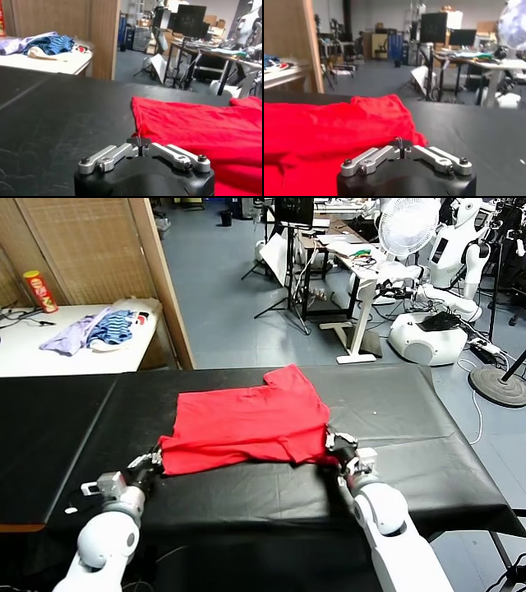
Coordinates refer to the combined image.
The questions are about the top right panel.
the surface at column 298, row 38 vs the T-shirt at pixel column 300, row 133 closest: T-shirt at pixel column 300, row 133
camera range to the surface at column 492, row 49 (m): 2.64
deeper of the surface at column 333, row 75 and the surface at column 282, row 95: surface at column 333, row 75
the surface at column 264, row 20 depth (from camera) (m): 1.27
